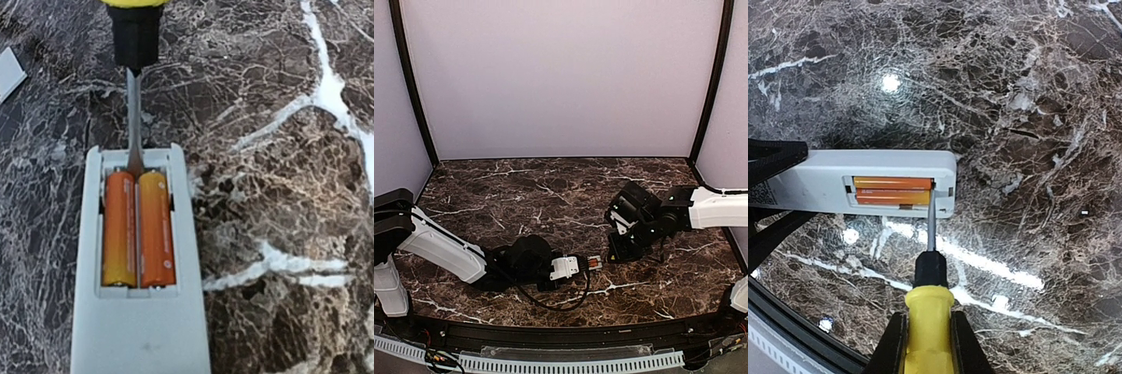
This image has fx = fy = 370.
**Question:** Need the camera-distance difference: the point at [208, 162] minus the point at [180, 366]. Answer in m.
**Answer:** 0.063 meters

**Question:** Guess how far the remote control at [141, 368] is from the lens. Answer in m.
**Answer:** 0.082 meters

**Question:** Find which of the point at [240, 65] and the point at [73, 37] lies farther from the camera.
**Answer:** The point at [73, 37]

**Question:** Taking 0.098 meters as the threshold, is the point at [237, 169] beyond it from the camera?
**Answer:** Yes

**Question:** Along the viewing direction, how far away is the point at [89, 9] (m)?
**Answer:** 0.232 meters

**Question:** Checking: how far is the remote control at [141, 368] from the point at [89, 9] (m)?
**Answer:** 0.232 meters

**Question:** What's the camera depth reading for the point at [2, 59] (m)?
**Answer:** 0.256 meters

